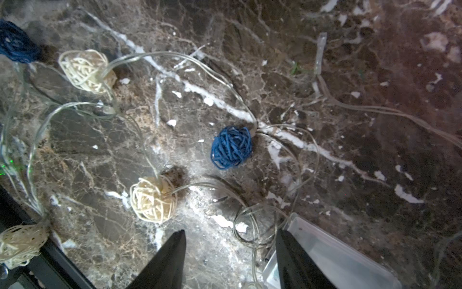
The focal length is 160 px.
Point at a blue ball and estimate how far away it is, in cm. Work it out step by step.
Position in the image: (231, 147)
Edges: (211, 147), (252, 147)
Size in pixels = 252 − 211 = 41 px
Actual size ≈ 2.9 cm
Depth = focal length × actual size ÷ size in pixels = 160 × 2.9 ÷ 41 = 11.3 cm
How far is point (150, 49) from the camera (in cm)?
13.7
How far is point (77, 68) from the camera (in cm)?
11.6
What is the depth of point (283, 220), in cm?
13.1
